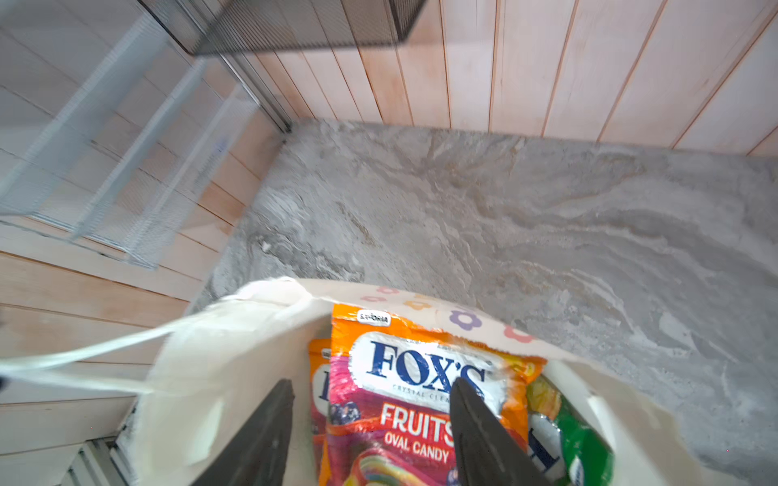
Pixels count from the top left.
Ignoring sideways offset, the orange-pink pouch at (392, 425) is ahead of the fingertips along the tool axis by 34 millimetres.
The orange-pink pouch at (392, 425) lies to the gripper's right.
